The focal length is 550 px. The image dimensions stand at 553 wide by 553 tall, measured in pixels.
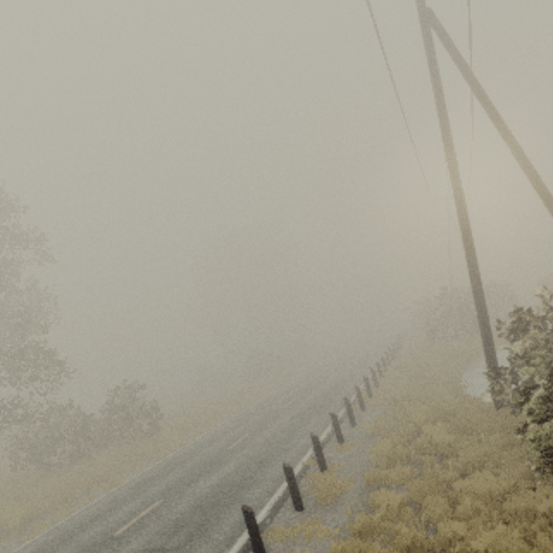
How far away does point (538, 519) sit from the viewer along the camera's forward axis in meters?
7.47

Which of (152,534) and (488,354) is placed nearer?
(152,534)

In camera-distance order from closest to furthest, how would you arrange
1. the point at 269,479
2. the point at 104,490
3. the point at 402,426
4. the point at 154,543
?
1. the point at 154,543
2. the point at 269,479
3. the point at 402,426
4. the point at 104,490

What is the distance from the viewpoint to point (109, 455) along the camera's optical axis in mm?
26120

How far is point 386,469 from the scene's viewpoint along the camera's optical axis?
12.4m

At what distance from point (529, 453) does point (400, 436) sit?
15.5 feet

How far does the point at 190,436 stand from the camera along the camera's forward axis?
2566 centimetres

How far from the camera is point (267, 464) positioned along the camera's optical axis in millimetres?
15120

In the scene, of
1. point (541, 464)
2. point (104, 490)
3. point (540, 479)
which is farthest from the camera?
point (104, 490)

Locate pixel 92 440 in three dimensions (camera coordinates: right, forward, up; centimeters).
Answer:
(-1032, 2918, -924)

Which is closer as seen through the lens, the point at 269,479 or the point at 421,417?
the point at 269,479

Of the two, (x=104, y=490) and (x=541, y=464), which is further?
(x=104, y=490)

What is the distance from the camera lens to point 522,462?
31.6ft

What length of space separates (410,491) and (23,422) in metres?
22.4

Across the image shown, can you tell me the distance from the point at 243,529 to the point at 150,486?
6.88m

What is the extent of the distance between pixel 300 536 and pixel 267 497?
2652 millimetres

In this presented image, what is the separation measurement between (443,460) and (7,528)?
48.1ft

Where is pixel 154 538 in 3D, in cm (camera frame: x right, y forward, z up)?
(-260, 1080, -558)

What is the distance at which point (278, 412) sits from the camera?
24763 millimetres

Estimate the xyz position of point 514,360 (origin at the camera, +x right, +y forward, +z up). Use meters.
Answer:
(4.90, 11.49, -1.85)
